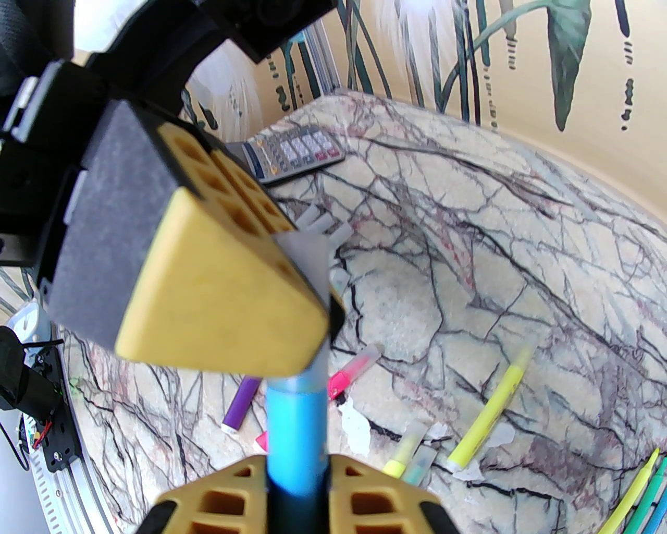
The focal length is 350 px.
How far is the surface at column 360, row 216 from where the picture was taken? The surface at column 360, row 216 has a depth from the camera of 40.8 cm.
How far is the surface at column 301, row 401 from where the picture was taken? The surface at column 301, row 401 has a depth from the camera of 7.3 cm.
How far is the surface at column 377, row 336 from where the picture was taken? The surface at column 377, row 336 has a depth from the camera of 30.6 cm.
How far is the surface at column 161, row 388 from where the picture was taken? The surface at column 161, row 388 has a depth from the camera of 33.5 cm.
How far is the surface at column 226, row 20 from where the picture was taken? The surface at column 226, row 20 has a depth from the camera of 8.6 cm.
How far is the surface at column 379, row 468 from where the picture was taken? The surface at column 379, row 468 has a depth from the camera of 23.2 cm.
